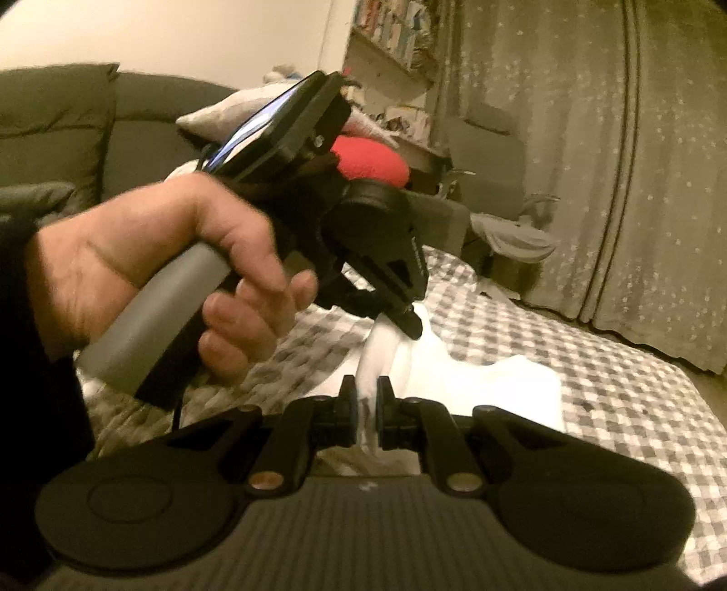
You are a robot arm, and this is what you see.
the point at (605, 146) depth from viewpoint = 1.38 meters.
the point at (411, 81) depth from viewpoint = 1.85 meters.
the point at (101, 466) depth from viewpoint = 0.05 meters.
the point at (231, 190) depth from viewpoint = 0.13 meters.
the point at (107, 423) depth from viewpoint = 0.16 meters.
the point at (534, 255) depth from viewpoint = 1.37 meters.
